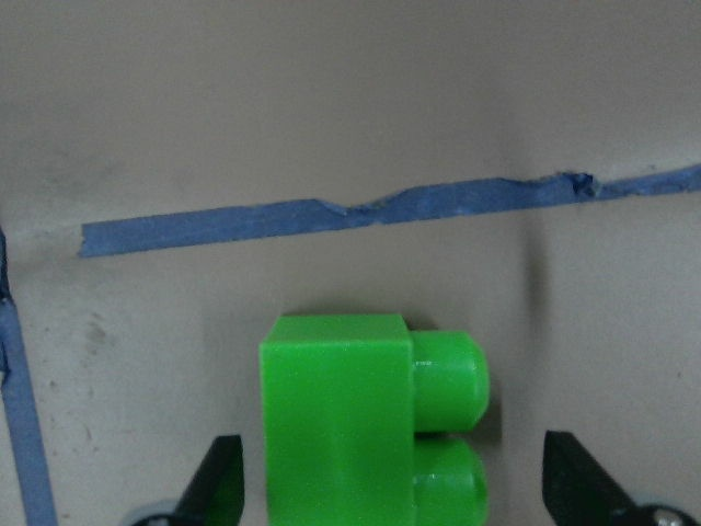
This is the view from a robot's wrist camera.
Q1. closer to camera: pixel column 589, row 468 or pixel column 289, row 106?
A1. That's pixel column 589, row 468.

Q2. Need the farther of pixel column 383, row 445 and pixel column 283, row 113 from the camera.
A2. That's pixel column 283, row 113.

Q3. Estimate how far from the lens pixel column 587, row 144 is. Report lengths in meters.
A3. It's about 0.149 metres away.

Q4. please estimate depth for pixel column 651, row 197
Report lengths in meters.
A4. About 0.150 metres from the camera.

